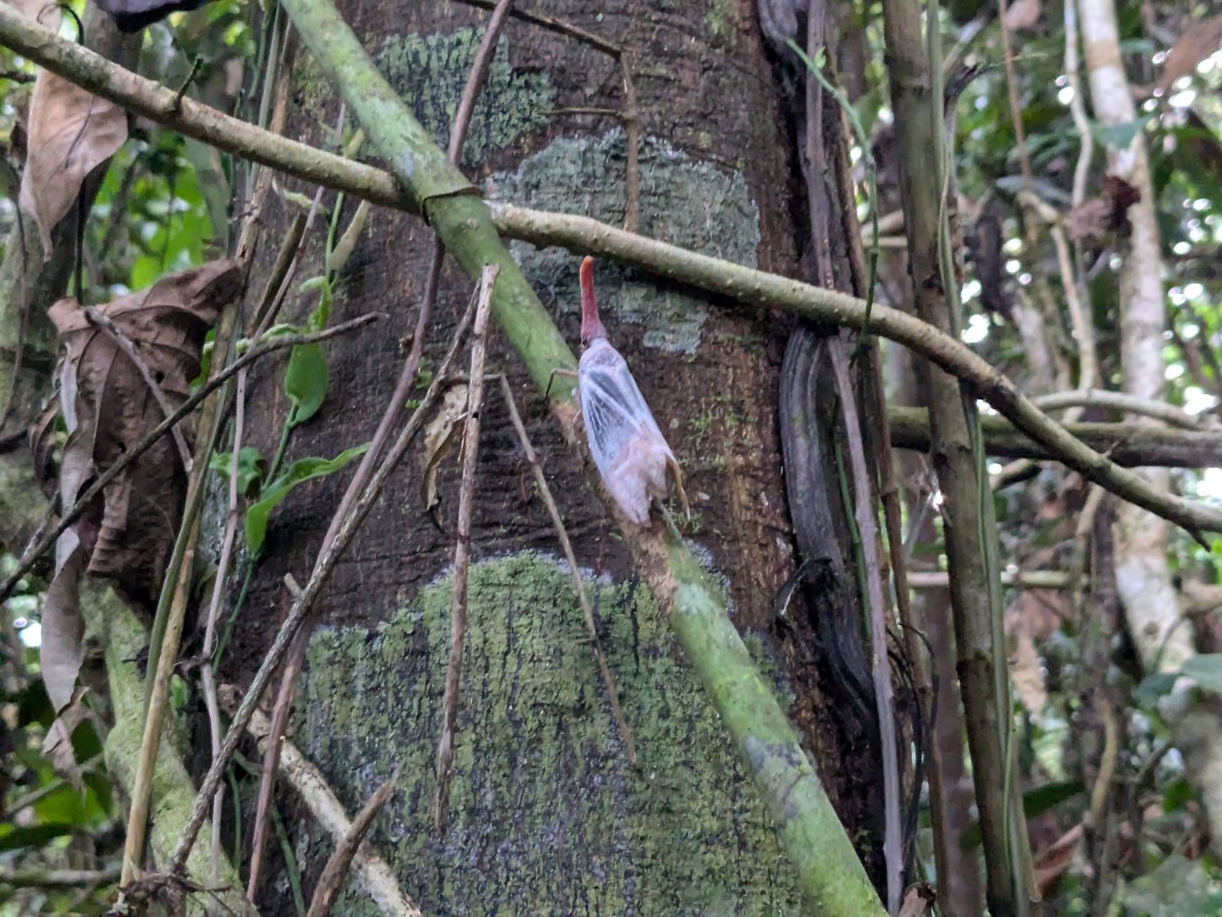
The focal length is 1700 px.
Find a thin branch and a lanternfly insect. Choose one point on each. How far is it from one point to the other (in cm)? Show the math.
Thin branch: at (302, 603), depth ≈ 33.8 cm
Lanternfly insect: at (618, 418), depth ≈ 33.8 cm
Offset in the image plane ≈ 7.3 cm
Depth offset = 33.8 - 33.8 = 0.0 cm
Total distance = √(offset in the image plane² + depth offset²) = √(7.3² + 0.0²) = 7.3 cm
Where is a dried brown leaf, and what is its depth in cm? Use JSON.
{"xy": [135, 412], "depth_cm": 42.1}
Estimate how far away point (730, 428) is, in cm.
39.1
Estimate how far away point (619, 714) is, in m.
0.35
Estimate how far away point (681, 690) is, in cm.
35.9
